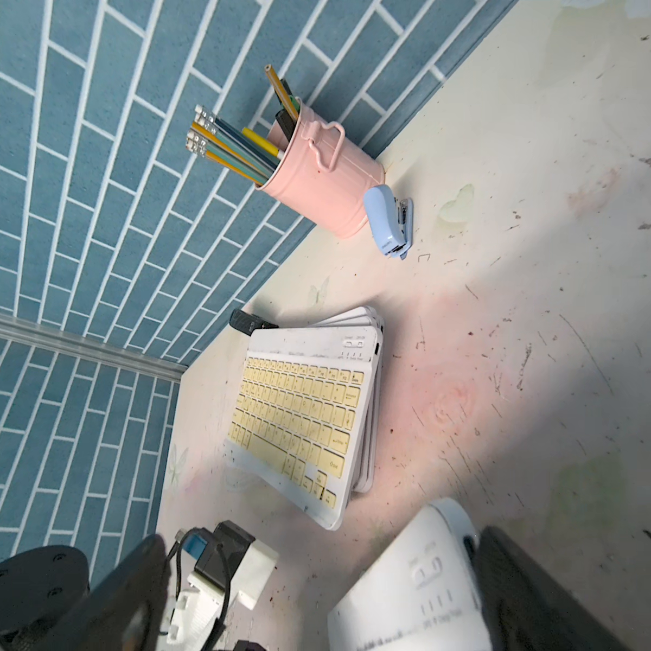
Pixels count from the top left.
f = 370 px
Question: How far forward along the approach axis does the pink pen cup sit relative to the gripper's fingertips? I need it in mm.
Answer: Around 338 millimeters.

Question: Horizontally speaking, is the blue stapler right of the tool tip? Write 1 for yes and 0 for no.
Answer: 1

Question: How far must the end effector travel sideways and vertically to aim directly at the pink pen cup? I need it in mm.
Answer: 9 millimeters right; 57 millimeters up.

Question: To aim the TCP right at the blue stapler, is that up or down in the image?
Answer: Up.

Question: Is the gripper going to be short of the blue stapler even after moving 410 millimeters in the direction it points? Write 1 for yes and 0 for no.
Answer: 0

